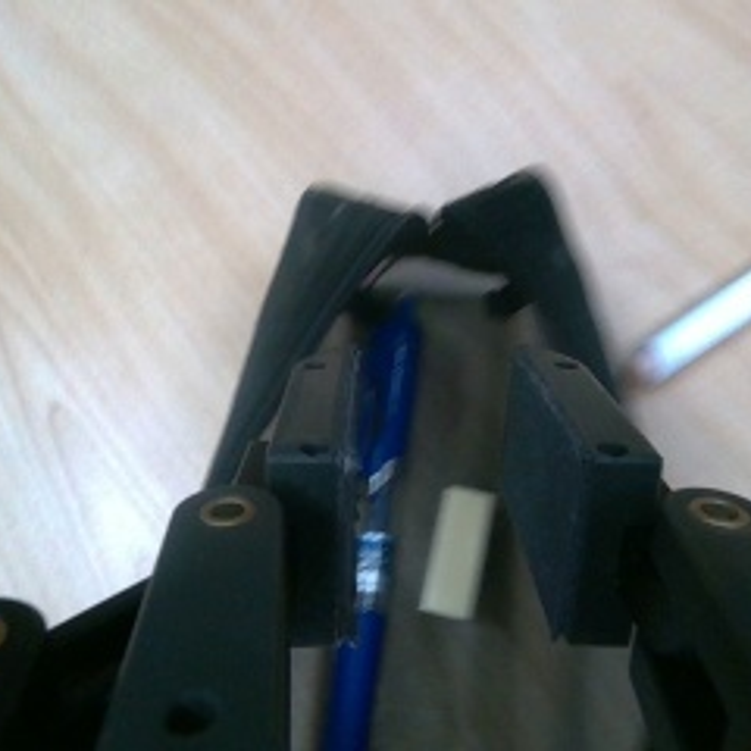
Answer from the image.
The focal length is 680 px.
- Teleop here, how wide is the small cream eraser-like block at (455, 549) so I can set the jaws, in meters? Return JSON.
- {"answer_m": 0.013}
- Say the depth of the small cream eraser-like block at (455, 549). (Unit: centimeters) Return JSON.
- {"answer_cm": 18.1}
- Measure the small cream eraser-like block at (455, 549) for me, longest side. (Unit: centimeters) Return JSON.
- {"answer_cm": 3.4}
